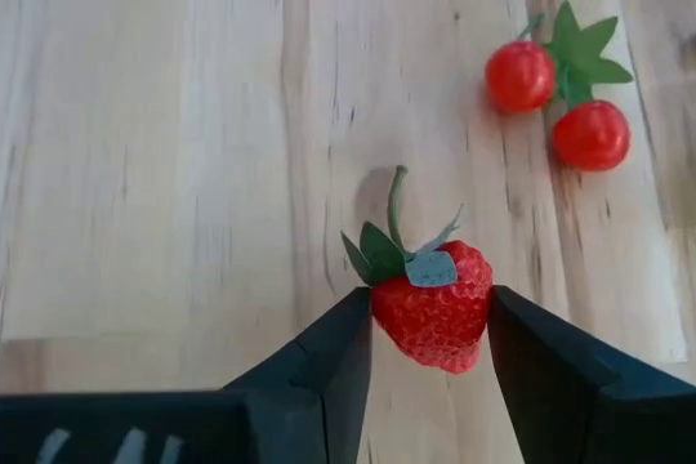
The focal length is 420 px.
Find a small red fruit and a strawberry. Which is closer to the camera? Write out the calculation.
Small red fruit: pixel (592, 134), depth: about 14.2 cm
Strawberry: pixel (432, 282), depth: about 10.4 cm
Depths: 10.4 < 14.2
Answer: strawberry
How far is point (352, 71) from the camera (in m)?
0.152
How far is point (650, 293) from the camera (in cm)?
15.4
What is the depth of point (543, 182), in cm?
15.6
